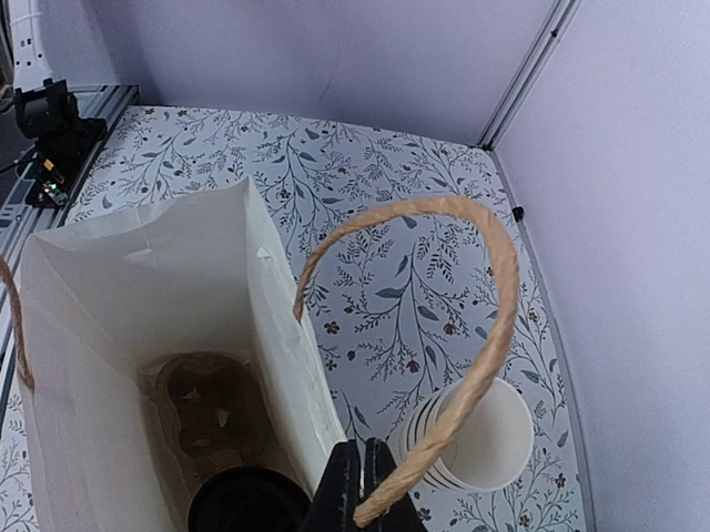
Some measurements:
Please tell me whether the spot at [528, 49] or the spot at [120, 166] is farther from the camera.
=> The spot at [528, 49]
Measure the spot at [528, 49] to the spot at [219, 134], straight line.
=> 0.575m
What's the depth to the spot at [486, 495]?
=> 0.355m
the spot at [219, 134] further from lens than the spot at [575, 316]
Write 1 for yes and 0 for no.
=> 1
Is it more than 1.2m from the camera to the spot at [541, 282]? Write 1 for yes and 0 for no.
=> 0
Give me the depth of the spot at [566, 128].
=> 0.526m
